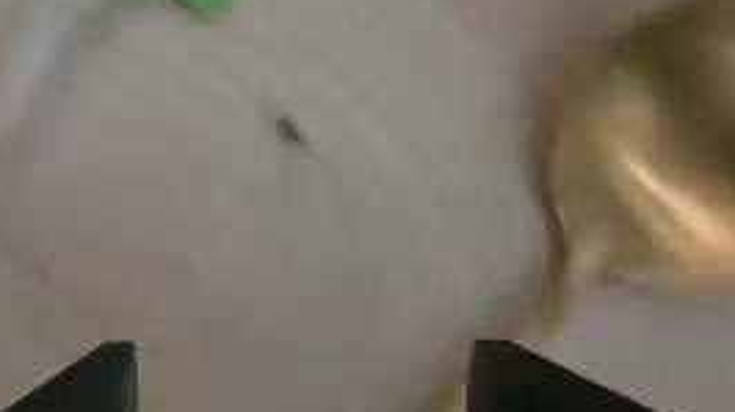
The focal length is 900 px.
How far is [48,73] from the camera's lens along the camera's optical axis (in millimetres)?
142

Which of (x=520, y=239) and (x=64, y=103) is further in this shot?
(x=520, y=239)

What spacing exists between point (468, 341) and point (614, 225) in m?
0.03

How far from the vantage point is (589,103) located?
158 millimetres

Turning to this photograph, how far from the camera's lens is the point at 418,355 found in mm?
159

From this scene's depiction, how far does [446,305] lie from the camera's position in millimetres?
160

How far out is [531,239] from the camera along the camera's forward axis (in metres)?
0.17

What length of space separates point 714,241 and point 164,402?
93mm

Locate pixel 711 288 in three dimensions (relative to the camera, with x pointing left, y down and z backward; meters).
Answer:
(-0.057, 0.014, -0.164)

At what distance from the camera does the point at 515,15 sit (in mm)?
165

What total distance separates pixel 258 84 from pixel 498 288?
0.06 metres

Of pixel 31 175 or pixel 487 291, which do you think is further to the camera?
pixel 487 291

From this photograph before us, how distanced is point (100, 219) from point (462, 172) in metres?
0.06

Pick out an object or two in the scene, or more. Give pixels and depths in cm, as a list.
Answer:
- gold spoon (722, 136): 14.9 cm

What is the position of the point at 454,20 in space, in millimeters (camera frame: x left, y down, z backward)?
(-14, -32, -162)

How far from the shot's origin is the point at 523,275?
165 mm

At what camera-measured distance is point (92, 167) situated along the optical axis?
0.14 meters

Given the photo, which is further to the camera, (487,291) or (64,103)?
(487,291)
